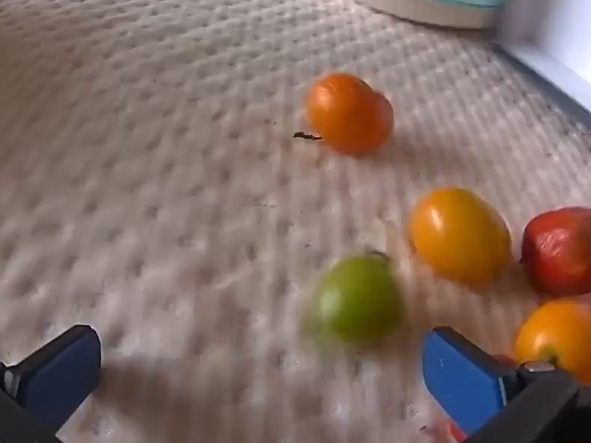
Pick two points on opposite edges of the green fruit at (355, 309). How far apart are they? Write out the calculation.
Physical span: about 2.6 cm
Endpoints: (339, 262), (368, 344)
Span in the image = sqrt((368 - 339)^2 + (344 - 262)^2) = 87 px
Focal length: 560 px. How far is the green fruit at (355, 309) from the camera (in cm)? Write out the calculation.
Depth = focal length * physical span / span in the image = 560 * 2.6 / 87 = 16.7 cm
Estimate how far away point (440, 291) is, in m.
0.195
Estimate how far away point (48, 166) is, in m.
0.233
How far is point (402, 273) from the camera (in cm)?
20.2
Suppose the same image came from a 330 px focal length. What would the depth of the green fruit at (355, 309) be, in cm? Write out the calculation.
Depth = focal length * physical span / span in the image = 330 * 2.6 / 87 = 9.9 cm
